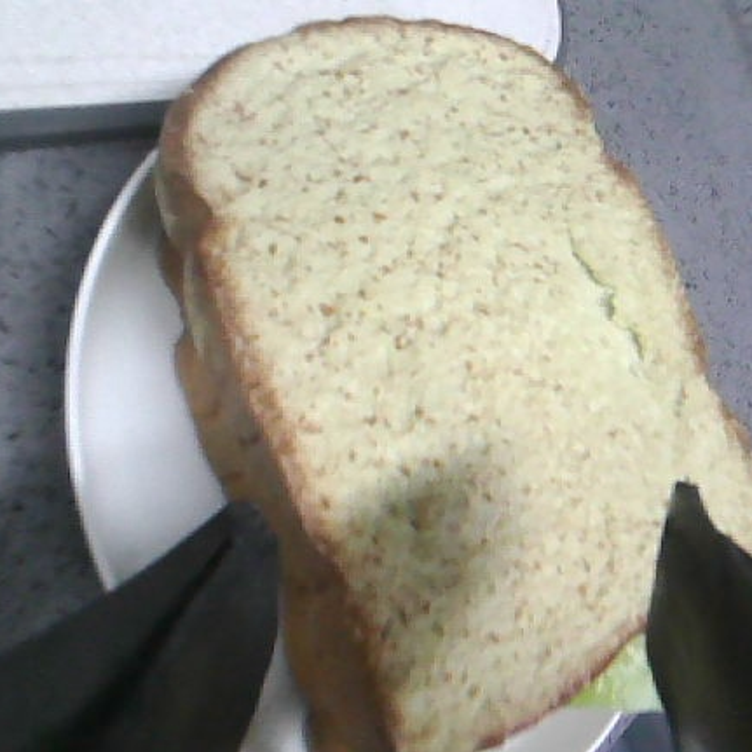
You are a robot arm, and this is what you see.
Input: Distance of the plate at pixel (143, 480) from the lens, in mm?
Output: 171 mm
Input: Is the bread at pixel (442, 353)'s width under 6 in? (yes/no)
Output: yes
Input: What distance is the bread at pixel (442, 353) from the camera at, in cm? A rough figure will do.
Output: 16 cm
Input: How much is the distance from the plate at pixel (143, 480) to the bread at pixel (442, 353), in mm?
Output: 65 mm
